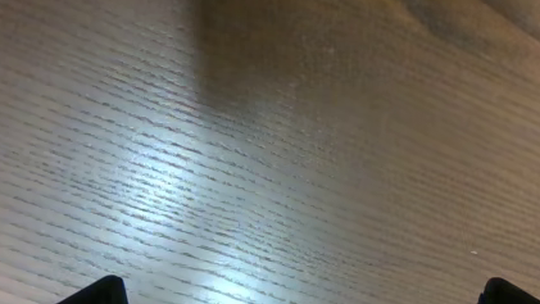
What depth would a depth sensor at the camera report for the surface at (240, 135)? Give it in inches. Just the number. 7
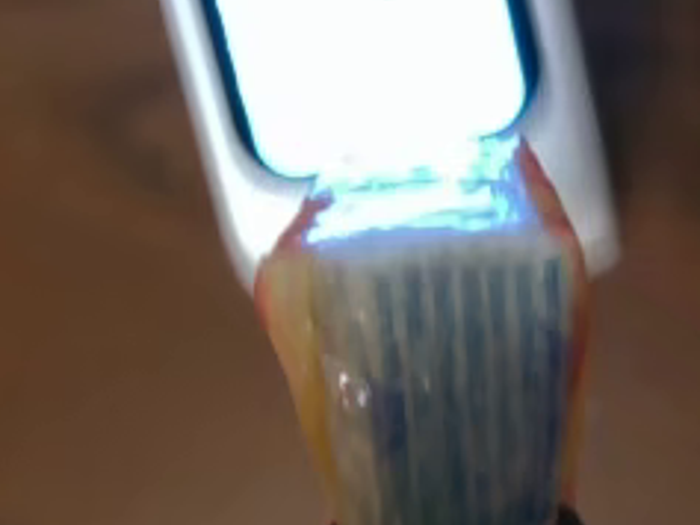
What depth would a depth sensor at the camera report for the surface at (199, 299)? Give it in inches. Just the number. 12
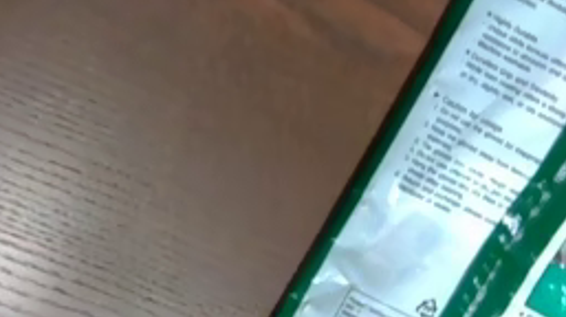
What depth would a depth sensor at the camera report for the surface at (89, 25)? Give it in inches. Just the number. 10
